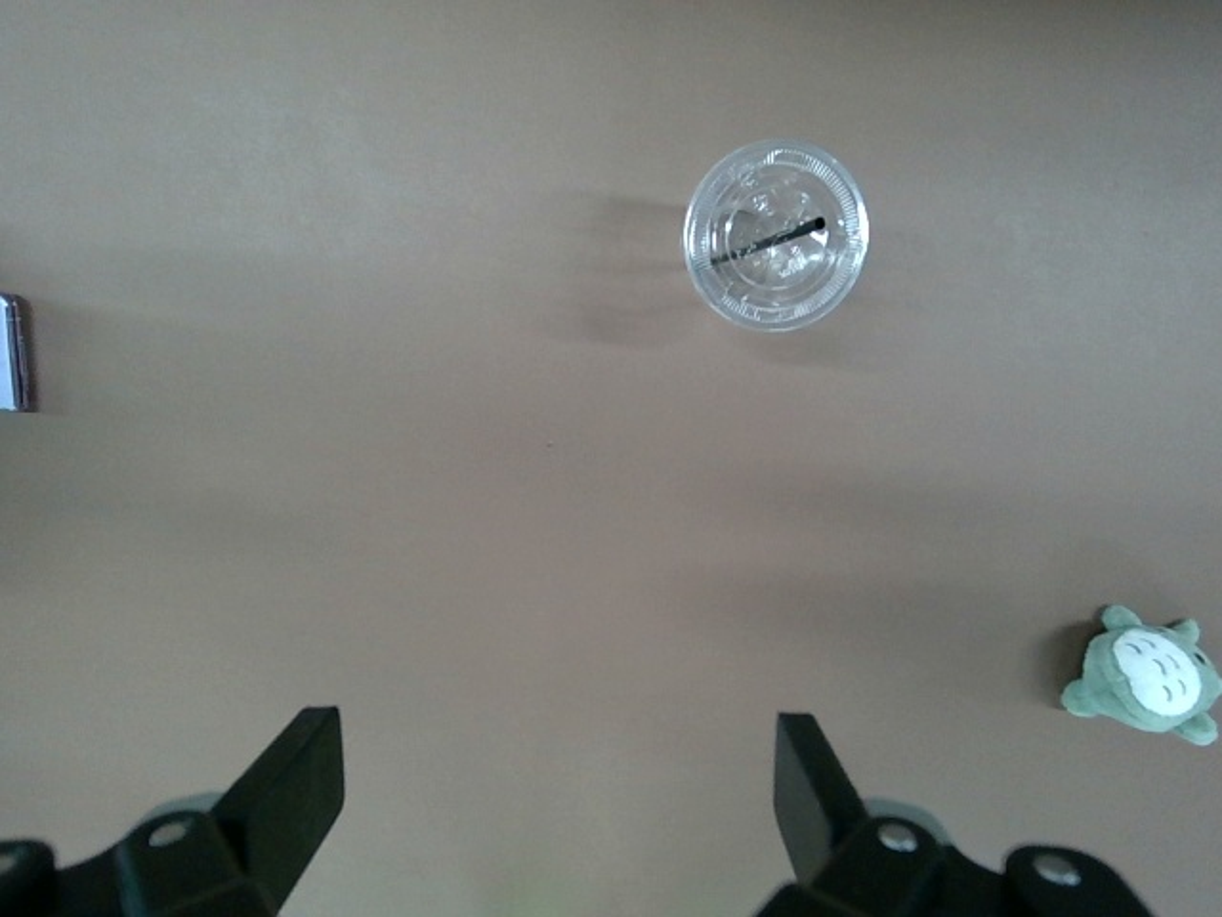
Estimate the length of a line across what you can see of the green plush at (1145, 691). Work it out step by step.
True size ≈ 7.8 cm
Edges: (1136, 728), (1161, 627)
Size in pixels = sqrt((1161 - 1136)^2 + (728 - 627)^2) = 104 px
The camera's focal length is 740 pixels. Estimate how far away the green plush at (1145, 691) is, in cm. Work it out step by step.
Depth = focal length * true size / size in pixels = 740 * 7.8 / 104 = 55.5 cm
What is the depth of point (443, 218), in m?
0.529
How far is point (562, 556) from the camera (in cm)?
58.1
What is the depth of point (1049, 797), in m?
0.616
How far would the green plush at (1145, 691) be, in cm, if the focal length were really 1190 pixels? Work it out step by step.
Depth = focal length * true size / size in pixels = 1190 * 7.8 / 104 = 89.2 cm
